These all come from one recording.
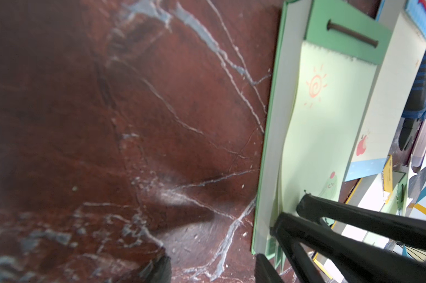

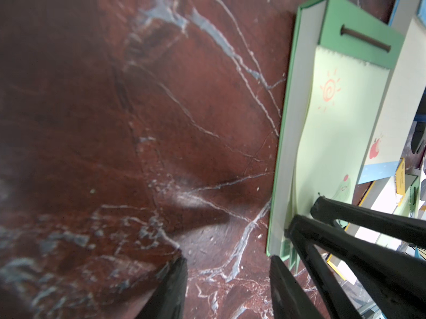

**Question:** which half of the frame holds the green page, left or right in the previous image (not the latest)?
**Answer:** right

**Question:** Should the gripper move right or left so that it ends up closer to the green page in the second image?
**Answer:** right

